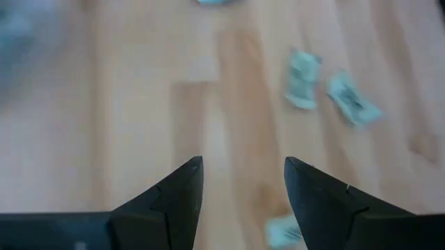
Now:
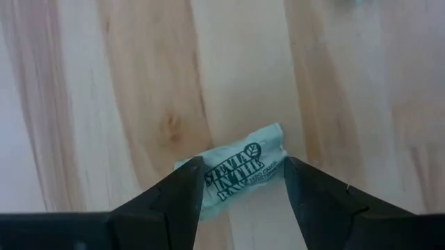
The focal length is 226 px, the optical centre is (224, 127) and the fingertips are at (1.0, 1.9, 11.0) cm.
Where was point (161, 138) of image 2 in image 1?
[258, 201]
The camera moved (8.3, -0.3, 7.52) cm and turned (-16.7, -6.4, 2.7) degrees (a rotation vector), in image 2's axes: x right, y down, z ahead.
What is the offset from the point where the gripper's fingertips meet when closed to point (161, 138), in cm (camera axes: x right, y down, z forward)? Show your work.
Match in image 1: (258, 201)
Lens distortion: small
With the camera's turn undone = (258, 201) rotated by (16.7, 6.4, -2.7) degrees = (284, 131)
Disparity in x = 284 − 161 = 123 px
Pixels from centre = 284 − 224 = 60 px
Depth = (focal length × move right − pixels from centre × move ahead) ÷ disparity = (226 × 8.3 − 60 × 7.52) ÷ 123 = (1875.8 − 451.2) ÷ 123 = 1424.6 ÷ 123 = 11.6 cm
Right of the camera = (x − centre x) × depth ÷ focal length = (161 − 224) × 11.6 ÷ 226 = -3.2 cm
Down from the camera = (y − centre y) × depth ÷ focal length = (138 − 127) × 11.6 ÷ 226 = 0.6 cm
From the fingertips = (right, down, depth) − fingertips = (-3.2, 0.6, 11.6) − (1.0, 1.9, 11.0) = (-4.2, -1.3, 0.6) cm
Between the fingers? maybe
